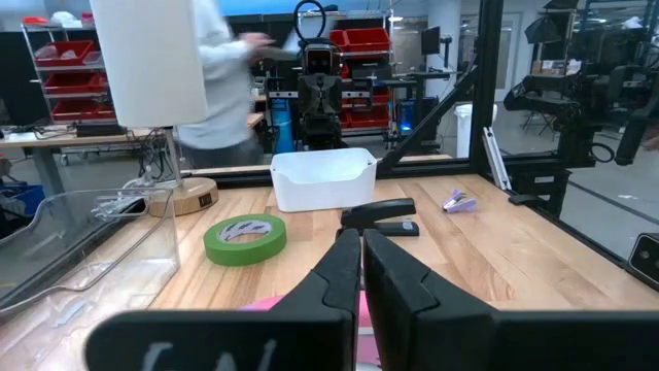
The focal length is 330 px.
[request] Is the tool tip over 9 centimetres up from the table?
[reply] yep
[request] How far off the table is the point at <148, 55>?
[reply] 28.0 centimetres
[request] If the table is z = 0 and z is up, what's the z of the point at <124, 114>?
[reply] 18.8 centimetres
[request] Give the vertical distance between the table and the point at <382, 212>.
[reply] 3.1 centimetres
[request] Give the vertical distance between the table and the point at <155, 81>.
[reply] 23.9 centimetres
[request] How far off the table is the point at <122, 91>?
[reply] 22.6 centimetres
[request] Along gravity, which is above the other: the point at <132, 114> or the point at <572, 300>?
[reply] the point at <132, 114>
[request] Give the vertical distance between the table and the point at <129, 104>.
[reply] 20.5 centimetres
